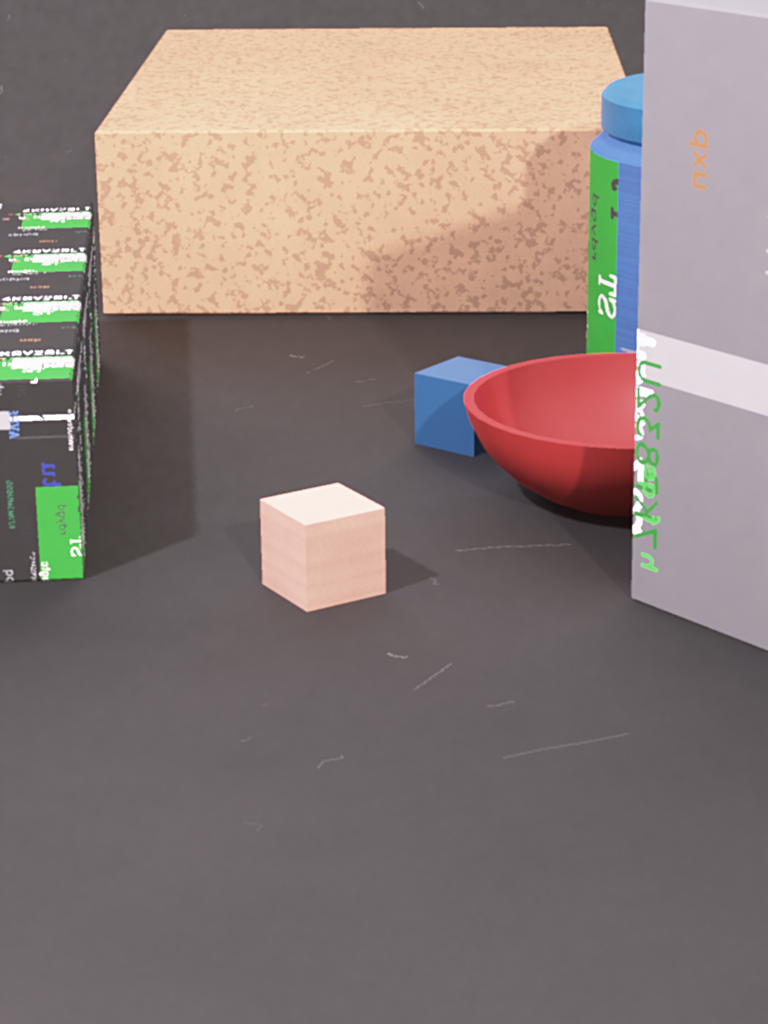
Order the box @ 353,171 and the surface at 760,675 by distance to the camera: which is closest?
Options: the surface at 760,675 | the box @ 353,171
the surface at 760,675
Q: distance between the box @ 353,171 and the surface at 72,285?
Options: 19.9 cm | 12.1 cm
19.9 cm
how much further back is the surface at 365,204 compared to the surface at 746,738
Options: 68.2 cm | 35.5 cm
35.5 cm
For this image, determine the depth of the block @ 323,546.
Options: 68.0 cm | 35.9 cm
68.0 cm
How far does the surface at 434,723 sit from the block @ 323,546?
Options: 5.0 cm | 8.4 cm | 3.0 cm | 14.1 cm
8.4 cm
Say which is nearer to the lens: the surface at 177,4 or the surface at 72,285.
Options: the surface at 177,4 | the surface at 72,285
the surface at 72,285
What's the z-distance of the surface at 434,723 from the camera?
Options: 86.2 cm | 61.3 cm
61.3 cm
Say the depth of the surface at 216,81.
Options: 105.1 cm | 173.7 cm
105.1 cm
